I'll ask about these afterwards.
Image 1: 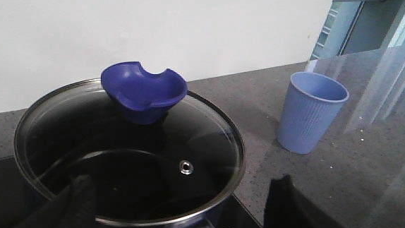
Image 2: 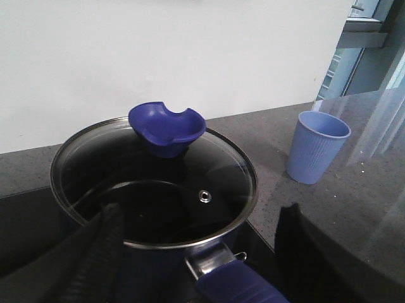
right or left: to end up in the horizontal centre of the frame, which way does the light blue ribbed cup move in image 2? left
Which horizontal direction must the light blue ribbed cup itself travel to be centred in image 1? left
